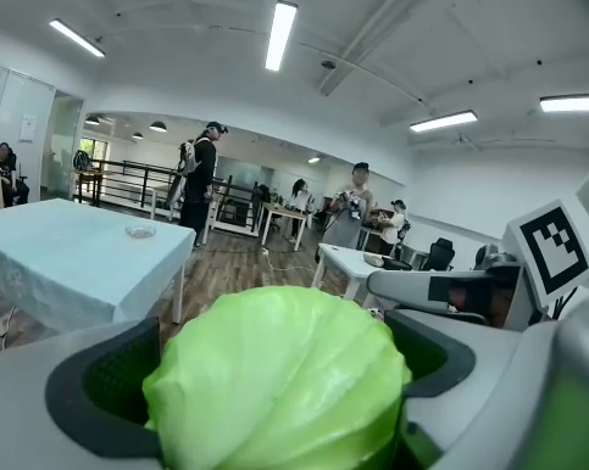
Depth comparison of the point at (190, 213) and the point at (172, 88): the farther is the point at (172, 88).
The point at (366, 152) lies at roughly 3.85 m from the camera.
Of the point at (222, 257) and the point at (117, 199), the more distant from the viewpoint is the point at (117, 199).
